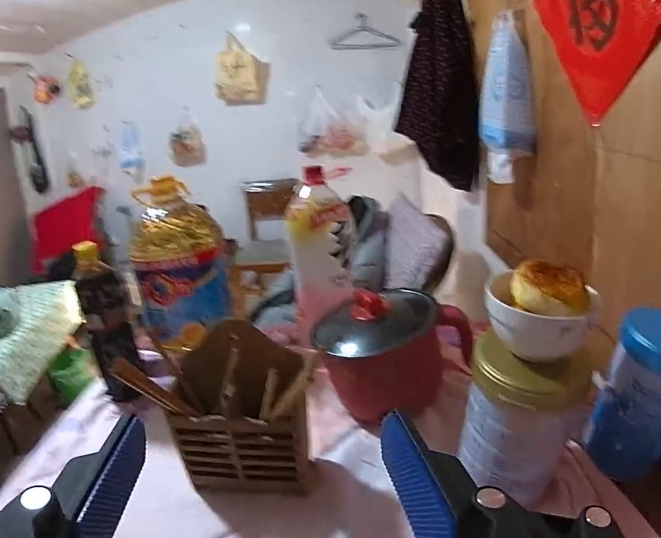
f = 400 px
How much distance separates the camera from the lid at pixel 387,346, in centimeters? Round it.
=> Around 45 centimeters
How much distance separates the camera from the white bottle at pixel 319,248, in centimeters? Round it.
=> Around 59 centimeters
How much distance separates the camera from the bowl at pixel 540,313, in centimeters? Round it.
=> Around 30 centimeters
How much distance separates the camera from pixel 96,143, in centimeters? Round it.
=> Around 248 centimeters
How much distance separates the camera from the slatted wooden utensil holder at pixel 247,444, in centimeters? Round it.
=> Around 38 centimeters
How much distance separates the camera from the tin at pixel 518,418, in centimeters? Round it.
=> Around 32 centimeters
